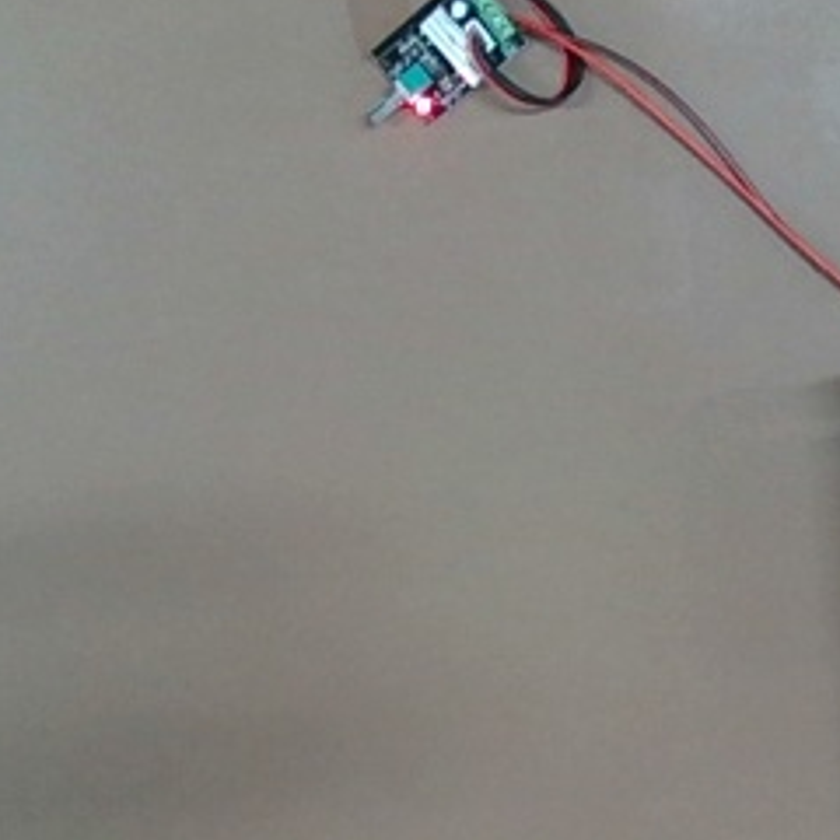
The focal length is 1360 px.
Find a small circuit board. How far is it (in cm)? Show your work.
Location: (442, 54)
Opposite edges: (370, 115), (499, 3)
Size in pixels = √((499 − 370)² + (115 − 3)²) = 171 px
Real size ≈ 6.5 cm
Depth = focal length × real size ÷ size in pixels = 1360 × 6.5 ÷ 171 = 51.7 cm
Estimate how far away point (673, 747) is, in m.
0.576
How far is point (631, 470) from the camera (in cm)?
55.3
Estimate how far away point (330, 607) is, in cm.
56.6
